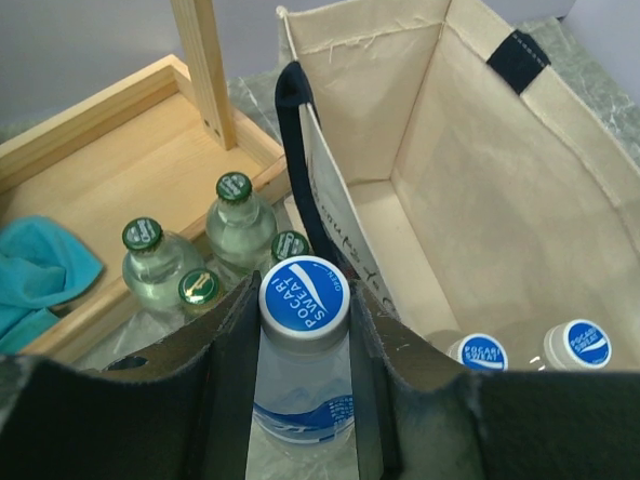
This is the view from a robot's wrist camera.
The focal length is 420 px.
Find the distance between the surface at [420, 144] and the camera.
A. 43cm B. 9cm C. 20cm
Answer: A.
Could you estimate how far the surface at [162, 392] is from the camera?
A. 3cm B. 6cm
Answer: B.
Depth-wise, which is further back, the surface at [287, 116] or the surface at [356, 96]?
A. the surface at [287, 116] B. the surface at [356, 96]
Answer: B.
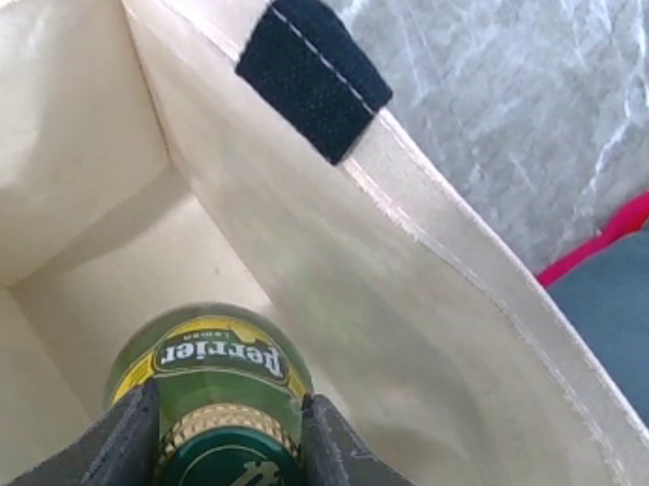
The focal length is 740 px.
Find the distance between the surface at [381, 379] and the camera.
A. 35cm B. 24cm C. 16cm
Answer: A.
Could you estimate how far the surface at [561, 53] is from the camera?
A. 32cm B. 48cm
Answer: B.
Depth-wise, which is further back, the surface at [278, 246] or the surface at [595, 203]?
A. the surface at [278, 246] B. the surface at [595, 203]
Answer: B.
